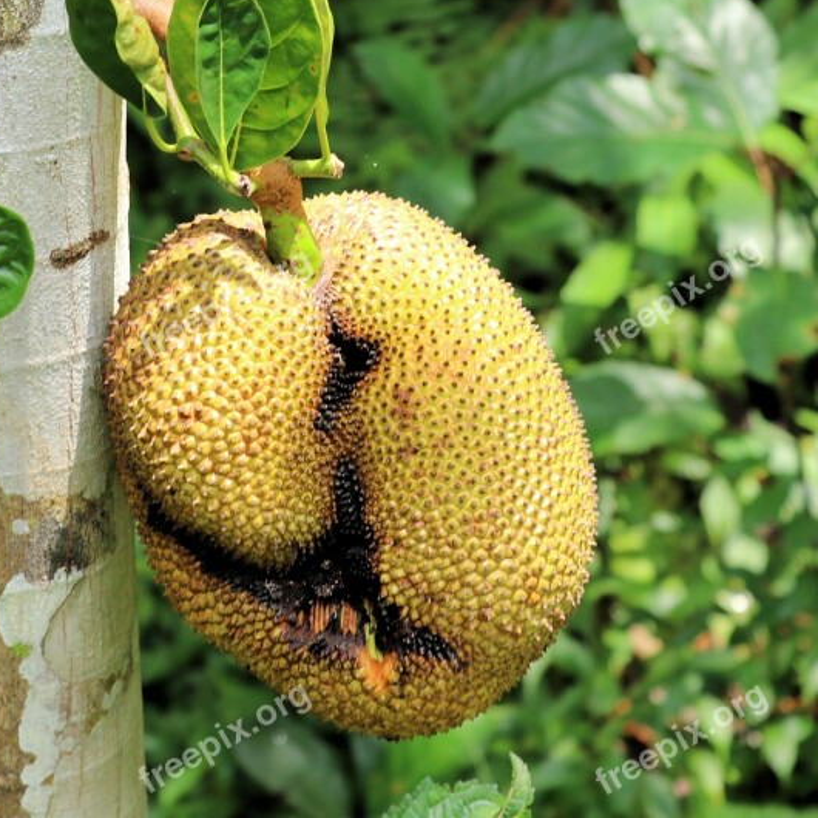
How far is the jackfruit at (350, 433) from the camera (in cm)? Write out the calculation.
Opposite edges: (360, 190), (360, 733)
Physical size ≈ 28.9 cm
Apparent size = 733 - 190 = 543 px
Focal length ≈ 4430 px
Depth = focal length × physical size / apparent size = 4430 × 28.9 / 543 = 235.8 cm
